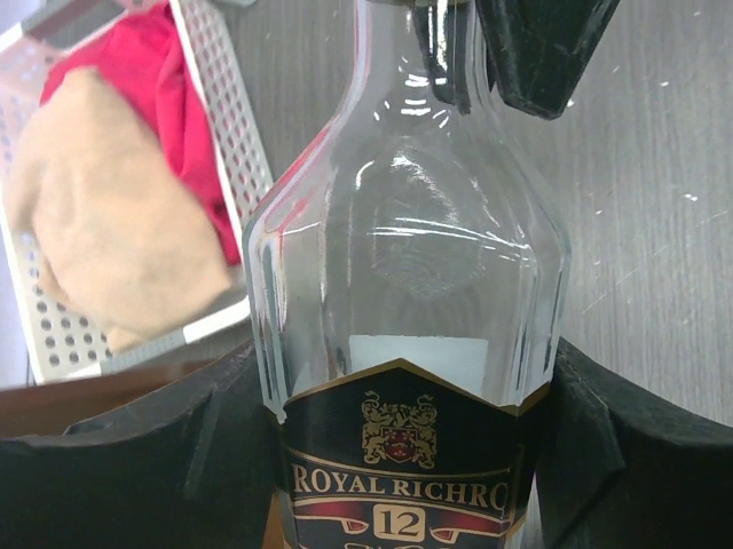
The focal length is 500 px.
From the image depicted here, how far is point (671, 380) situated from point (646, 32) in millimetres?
234

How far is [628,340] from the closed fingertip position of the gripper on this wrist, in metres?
0.232

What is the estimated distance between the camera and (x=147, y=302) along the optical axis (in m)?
0.371

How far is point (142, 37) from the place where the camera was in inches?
15.52

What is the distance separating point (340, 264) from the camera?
92 millimetres

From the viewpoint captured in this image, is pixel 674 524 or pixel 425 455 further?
pixel 425 455

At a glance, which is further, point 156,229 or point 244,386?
point 156,229

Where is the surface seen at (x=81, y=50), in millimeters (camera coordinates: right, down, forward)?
(-232, -183, 425)

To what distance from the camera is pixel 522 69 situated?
8.9cm

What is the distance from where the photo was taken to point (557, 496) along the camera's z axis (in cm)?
10.6

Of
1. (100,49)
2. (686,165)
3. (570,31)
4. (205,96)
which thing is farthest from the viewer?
(100,49)

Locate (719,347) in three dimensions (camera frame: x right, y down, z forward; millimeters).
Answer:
(223, 46, 292)

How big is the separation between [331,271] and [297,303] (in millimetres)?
10

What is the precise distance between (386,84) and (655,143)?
29.4 centimetres

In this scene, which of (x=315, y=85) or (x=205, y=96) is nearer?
(x=205, y=96)

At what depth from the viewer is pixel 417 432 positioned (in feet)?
0.332

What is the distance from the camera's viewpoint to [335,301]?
95mm

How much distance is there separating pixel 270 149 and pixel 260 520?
0.352 metres

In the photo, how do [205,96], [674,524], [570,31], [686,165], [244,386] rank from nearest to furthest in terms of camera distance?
[674,524] → [570,31] → [244,386] → [686,165] → [205,96]

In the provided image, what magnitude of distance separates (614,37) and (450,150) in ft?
1.031

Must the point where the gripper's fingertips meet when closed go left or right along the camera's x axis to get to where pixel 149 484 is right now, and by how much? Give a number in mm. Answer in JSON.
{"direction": "left", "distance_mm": 42}

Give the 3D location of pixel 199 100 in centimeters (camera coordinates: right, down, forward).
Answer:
(-11.3, -11.9, 34.8)

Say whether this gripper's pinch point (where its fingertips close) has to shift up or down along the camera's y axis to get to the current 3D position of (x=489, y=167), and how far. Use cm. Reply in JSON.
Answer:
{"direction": "up", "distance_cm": 3.9}

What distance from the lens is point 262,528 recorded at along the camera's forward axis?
0.128 metres

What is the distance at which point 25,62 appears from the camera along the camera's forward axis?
1.469 feet

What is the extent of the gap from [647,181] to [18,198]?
1.481 feet

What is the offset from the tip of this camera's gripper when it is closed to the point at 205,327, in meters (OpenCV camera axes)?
(-0.118, 0.017, 0.192)
